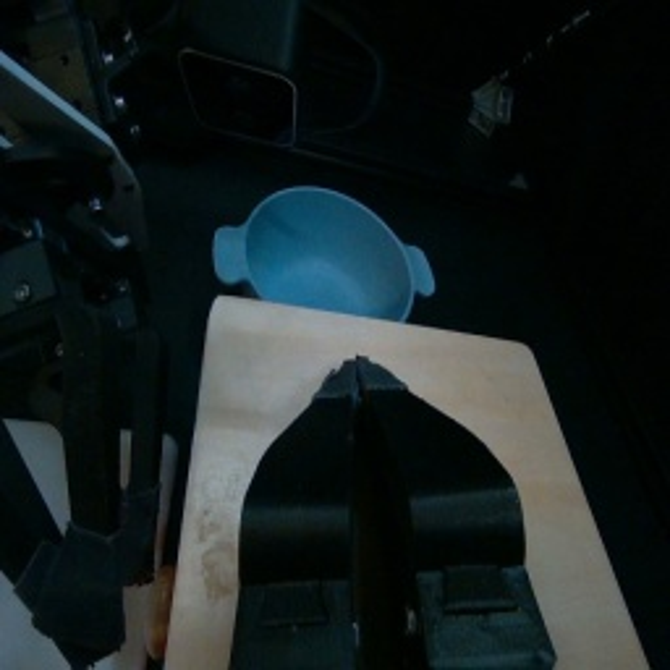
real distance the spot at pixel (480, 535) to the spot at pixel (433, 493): 9 mm
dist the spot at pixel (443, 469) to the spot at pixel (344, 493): 20 mm
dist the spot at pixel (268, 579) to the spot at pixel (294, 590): 5 mm
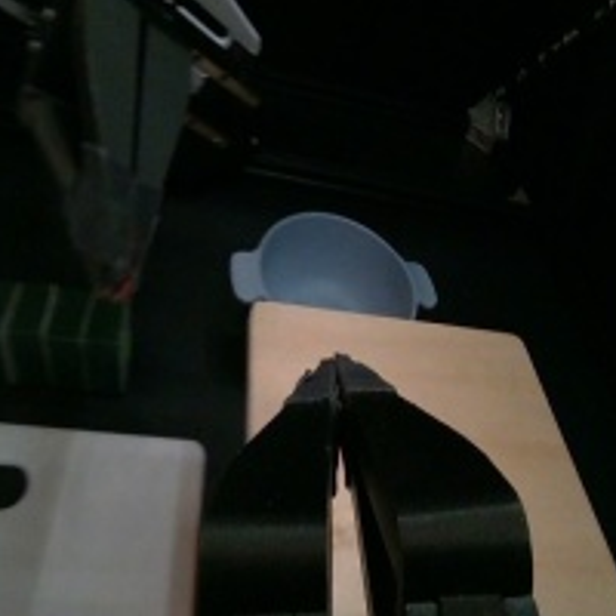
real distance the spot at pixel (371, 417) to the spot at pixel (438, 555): 34 mm
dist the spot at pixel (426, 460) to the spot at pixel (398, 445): 7 mm
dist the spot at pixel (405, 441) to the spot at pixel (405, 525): 19 mm
